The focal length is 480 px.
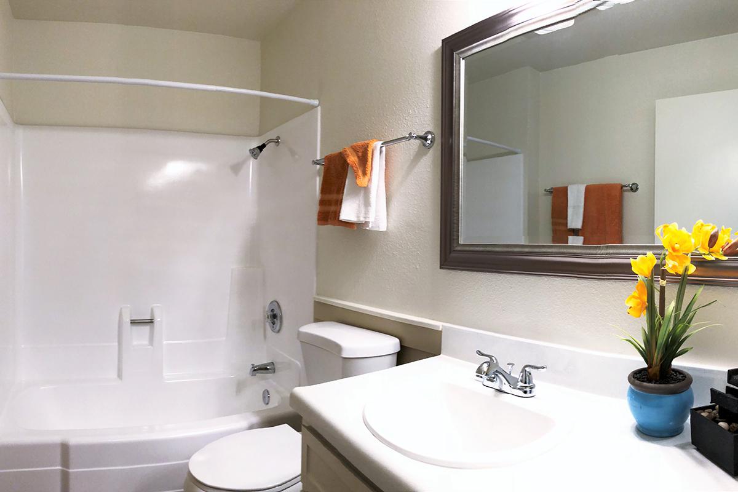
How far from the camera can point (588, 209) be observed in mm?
1157

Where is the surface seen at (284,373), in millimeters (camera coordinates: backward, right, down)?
(-2562, -450, 678)

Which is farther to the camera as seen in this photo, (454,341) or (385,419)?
(454,341)

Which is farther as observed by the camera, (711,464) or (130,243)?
(130,243)

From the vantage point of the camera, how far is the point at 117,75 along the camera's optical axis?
2.79 metres

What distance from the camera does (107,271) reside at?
2.76 metres

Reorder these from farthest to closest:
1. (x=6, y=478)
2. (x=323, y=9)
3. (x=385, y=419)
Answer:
(x=323, y=9), (x=6, y=478), (x=385, y=419)

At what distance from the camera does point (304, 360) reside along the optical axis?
1.85m

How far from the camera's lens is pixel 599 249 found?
3.72ft

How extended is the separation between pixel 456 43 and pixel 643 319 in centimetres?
94

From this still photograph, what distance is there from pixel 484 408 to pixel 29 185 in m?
2.72

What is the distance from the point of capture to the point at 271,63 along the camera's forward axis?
2.89 meters

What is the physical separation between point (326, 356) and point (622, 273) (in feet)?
3.30

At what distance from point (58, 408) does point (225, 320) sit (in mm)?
954

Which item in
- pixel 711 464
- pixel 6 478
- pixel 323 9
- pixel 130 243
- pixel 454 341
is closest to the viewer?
pixel 711 464

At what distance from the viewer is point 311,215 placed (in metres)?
2.35

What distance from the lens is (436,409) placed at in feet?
3.86

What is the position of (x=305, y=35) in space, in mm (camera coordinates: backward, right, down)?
(-2441, -319, -1067)

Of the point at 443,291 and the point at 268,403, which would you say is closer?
the point at 443,291

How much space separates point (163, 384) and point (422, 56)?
2241 mm

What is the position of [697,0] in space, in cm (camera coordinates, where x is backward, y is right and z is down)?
(-100, 68, -51)

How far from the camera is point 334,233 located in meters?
2.15

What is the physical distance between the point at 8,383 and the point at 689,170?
2900 mm
